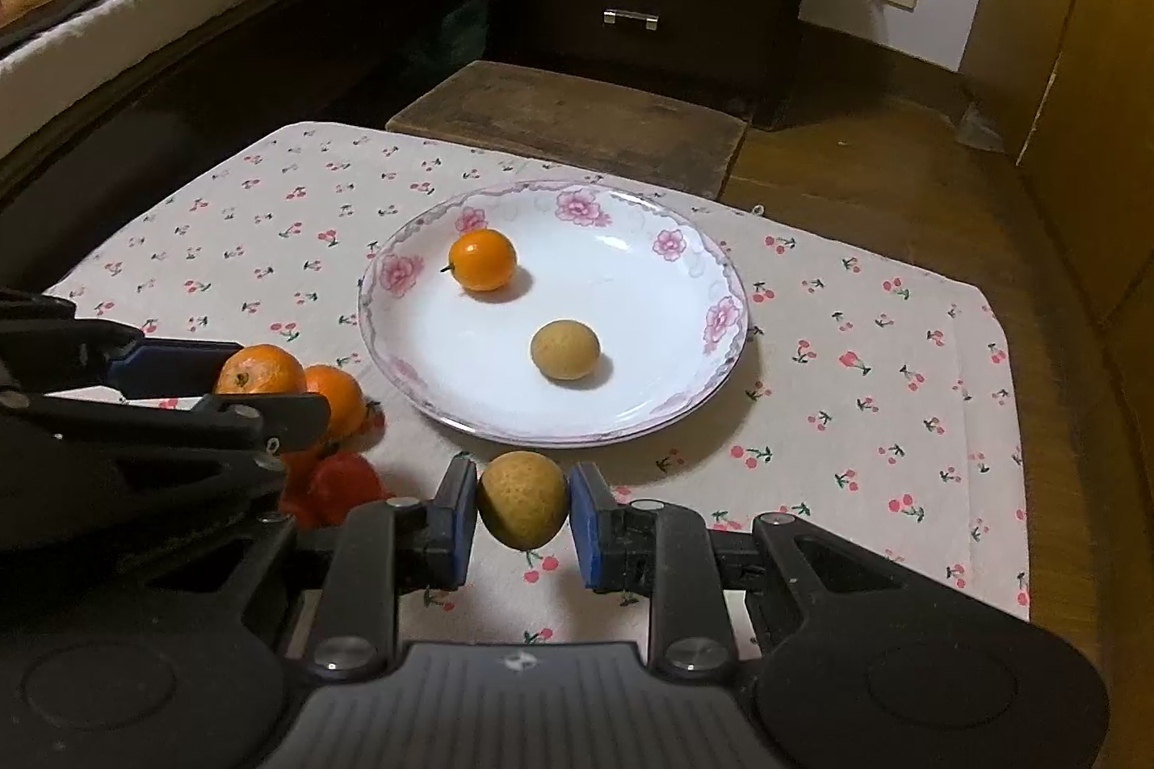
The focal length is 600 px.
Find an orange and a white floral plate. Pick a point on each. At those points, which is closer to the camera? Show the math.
Orange: at (484, 260), depth: about 30.3 cm
White floral plate: at (614, 260), depth: about 33.4 cm
Comparison: 30.3 < 33.4
Closer to the camera: orange
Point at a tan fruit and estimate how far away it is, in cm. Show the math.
Location: (524, 486)
Edge pixels: (522, 451), (522, 550)
Apparent size = 550 - 451 = 99 px
Actual size: about 2.4 cm
Distance from the camera = focal length * actual size / apparent size = 600 * 2.4 / 99 = 14.5 cm
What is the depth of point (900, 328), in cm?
30.1
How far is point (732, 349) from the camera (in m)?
0.25
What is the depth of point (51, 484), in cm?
7.3
